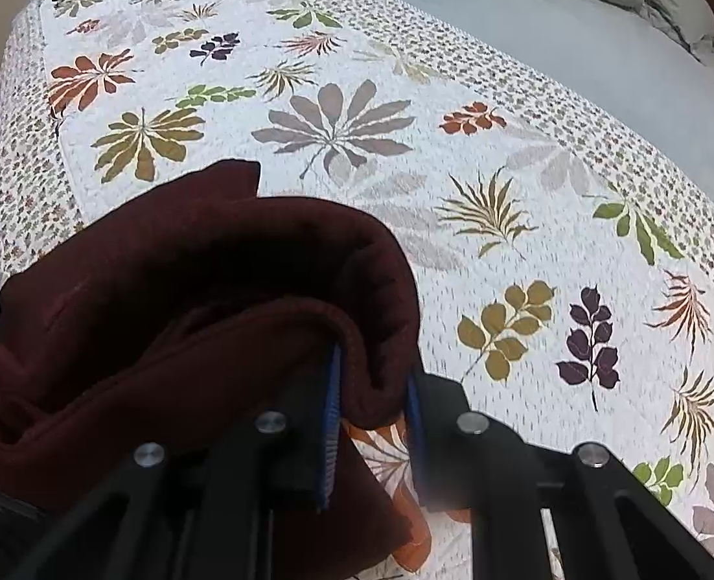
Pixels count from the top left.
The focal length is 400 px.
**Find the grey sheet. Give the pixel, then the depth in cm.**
[627, 85], 52.7 centimeters

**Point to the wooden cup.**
This photo doesn't show any wooden cup.

